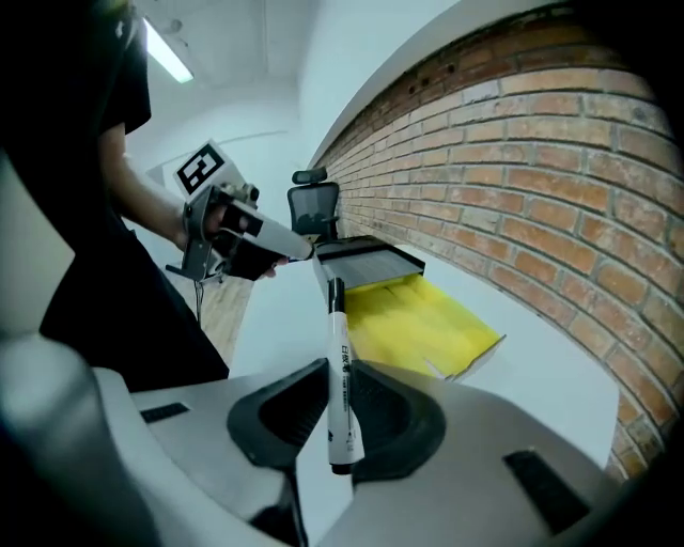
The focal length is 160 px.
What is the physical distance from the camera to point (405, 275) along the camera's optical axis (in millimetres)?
296

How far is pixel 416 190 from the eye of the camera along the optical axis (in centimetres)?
53.5

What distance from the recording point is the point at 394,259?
14.39 inches

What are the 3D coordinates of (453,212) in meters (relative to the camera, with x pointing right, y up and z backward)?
(0.336, 0.200, -0.412)

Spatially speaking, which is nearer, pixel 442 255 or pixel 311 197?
pixel 442 255

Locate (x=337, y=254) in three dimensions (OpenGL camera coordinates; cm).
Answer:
(-1.3, 5.7, -39.3)

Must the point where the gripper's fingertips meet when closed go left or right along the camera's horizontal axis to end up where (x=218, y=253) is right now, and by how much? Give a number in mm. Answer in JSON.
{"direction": "left", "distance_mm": 135}

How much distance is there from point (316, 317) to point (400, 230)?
57.9 cm

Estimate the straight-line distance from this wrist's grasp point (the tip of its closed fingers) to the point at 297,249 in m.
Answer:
0.116

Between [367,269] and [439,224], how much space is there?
13.78 inches

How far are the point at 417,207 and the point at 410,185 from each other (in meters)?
0.097

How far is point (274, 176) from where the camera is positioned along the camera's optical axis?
2145mm

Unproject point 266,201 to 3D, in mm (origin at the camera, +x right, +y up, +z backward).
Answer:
(-1201, 1217, -2278)

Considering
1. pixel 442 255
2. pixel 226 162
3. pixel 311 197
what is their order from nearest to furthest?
1. pixel 226 162
2. pixel 442 255
3. pixel 311 197

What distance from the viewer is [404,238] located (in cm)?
67.3

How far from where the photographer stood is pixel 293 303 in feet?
1.131

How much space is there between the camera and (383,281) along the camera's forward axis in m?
0.287

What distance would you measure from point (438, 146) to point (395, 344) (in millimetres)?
581

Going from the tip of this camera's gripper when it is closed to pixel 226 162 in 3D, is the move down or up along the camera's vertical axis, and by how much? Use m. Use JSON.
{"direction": "up", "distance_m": 0.173}

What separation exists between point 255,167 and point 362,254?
8.744 feet

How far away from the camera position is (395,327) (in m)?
0.257

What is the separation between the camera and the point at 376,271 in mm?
318

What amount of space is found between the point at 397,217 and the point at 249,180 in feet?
8.178

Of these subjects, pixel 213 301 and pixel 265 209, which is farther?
pixel 265 209

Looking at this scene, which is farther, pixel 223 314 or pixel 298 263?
pixel 223 314

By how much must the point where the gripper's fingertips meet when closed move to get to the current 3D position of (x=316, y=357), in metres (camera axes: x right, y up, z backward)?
(-0.031, -0.065, -0.117)

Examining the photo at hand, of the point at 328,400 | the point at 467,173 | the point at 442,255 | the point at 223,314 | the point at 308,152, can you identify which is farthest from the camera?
the point at 308,152
